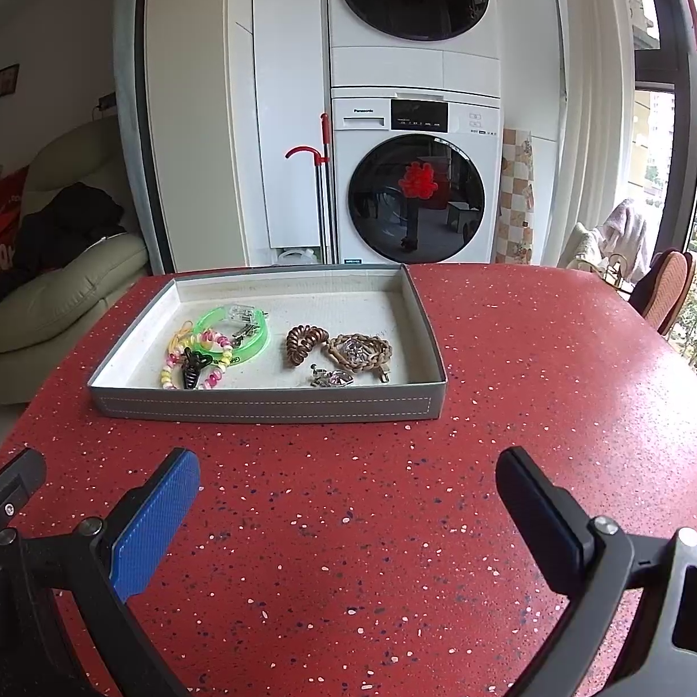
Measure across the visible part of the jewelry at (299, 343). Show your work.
Real size ≈ 4.0 cm
Opposite edges: (286, 355), (318, 327)
Apparent size = √((318 − 286)² + (355 − 327)²) = 43 px
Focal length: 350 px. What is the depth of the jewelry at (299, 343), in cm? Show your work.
Depth = focal length × real size ÷ apparent size = 350 × 4.0 ÷ 43 = 32.6 cm
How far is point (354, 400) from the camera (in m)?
0.238
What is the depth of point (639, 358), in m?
0.292
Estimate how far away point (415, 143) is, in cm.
102.8
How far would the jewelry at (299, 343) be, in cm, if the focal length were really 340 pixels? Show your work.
Depth = focal length × real size ÷ apparent size = 340 × 4.0 ÷ 43 = 31.6 cm
